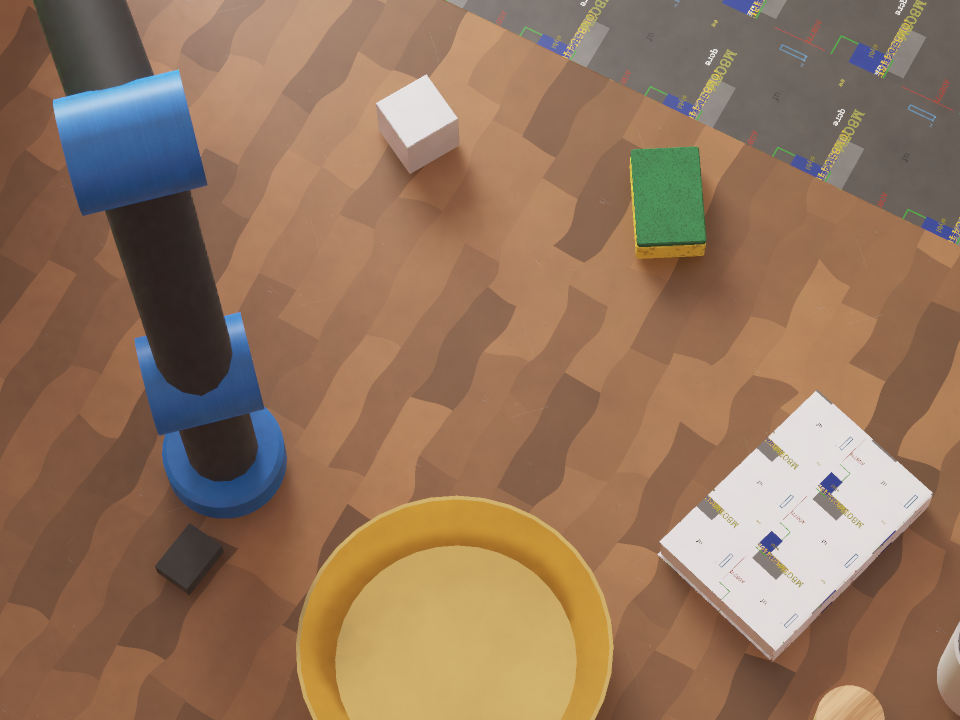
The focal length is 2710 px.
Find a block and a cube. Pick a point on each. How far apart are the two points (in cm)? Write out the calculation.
Block: pixel (189, 559), depth ≈ 210.6 cm
Cube: pixel (418, 124), depth ≈ 220.8 cm
Gap across the image ≈ 38.9 cm
Depth gap = 220.8 - 210.6 = 10.2 cm
Straight-line distance = √(gap across the image² + depth gap²) = √(38.9² + 10.2²) = 40.2 cm
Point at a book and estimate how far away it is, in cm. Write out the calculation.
Pixel: (794, 525)
Edges: (712, 605), (876, 443)
Span in the image = √((876 - 712)² + (605 - 443)²) = 231 px
Real span ≈ 18.2 cm
Depth = focal length · real span / span in the image = 2710 · 18.2 / 231 = 213.5 cm
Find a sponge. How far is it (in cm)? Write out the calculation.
Pixel: (667, 202)
Edges: (664, 148), (671, 256)
Span in the image = √((671 - 664)² + (256 - 148)²) = 108 px
Real span ≈ 9.0 cm
Depth = focal length · real span / span in the image = 2710 · 9.0 / 108 = 225.8 cm
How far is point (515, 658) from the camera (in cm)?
208.4
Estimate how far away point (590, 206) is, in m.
2.23
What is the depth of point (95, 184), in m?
1.64
